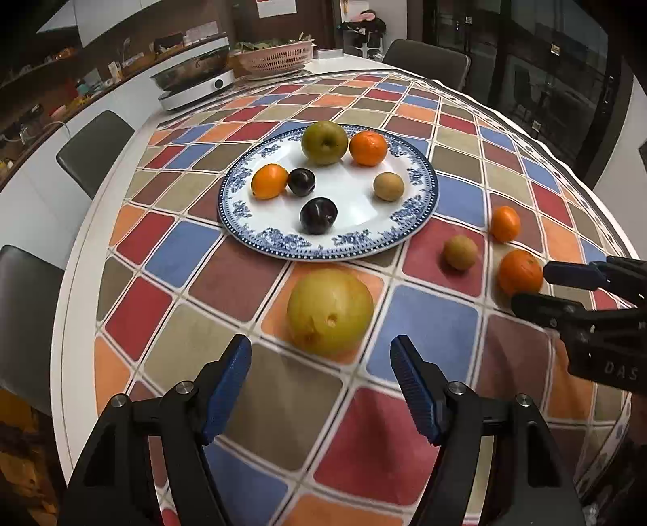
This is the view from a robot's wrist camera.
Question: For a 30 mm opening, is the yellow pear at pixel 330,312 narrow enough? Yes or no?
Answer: No.

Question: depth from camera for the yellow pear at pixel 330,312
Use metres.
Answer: About 0.116 m from the camera.

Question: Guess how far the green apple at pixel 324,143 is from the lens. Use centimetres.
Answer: Maybe 22.0 cm.

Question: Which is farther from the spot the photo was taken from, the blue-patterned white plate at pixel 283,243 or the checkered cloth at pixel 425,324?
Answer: That's the blue-patterned white plate.

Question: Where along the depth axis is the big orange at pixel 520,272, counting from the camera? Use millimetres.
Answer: Somewhere near 133 mm.

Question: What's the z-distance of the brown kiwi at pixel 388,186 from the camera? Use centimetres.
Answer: I'd estimate 19.5 cm.

